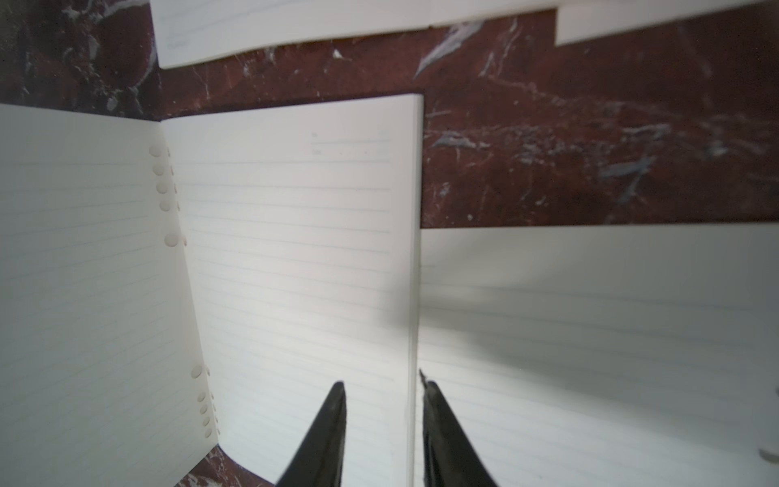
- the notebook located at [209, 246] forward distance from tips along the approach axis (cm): 8.1
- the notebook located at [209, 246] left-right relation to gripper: left
